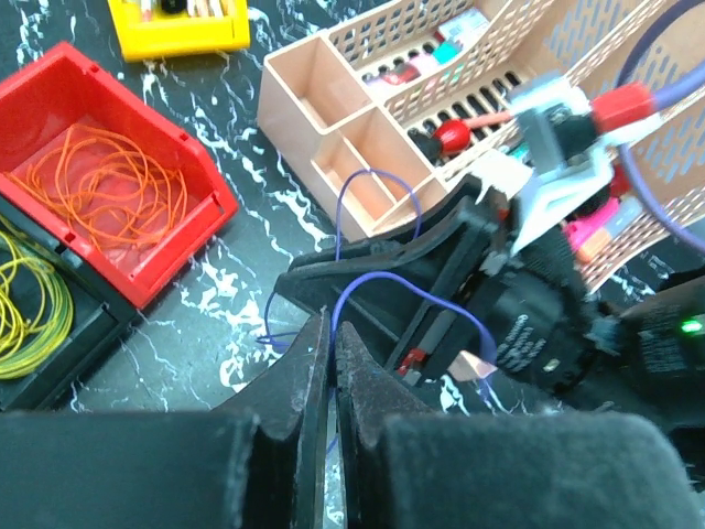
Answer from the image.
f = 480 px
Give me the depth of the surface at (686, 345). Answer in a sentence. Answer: In camera coordinates, the surface at (686, 345) has a depth of 6.7 inches.
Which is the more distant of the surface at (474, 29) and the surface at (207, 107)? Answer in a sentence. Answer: Comparing the surface at (474, 29) with the surface at (207, 107), the object at greater depth is the surface at (474, 29).
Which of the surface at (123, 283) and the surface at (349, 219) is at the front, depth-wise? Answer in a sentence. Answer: In this photo, of the surface at (123, 283) and the surface at (349, 219), the one closer to the camera is the surface at (123, 283).
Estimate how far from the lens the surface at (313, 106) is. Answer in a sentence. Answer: The distance between the lens and the surface at (313, 106) is 19.3 inches.
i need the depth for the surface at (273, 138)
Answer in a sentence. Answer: The surface at (273, 138) is at a depth of 18.2 inches.
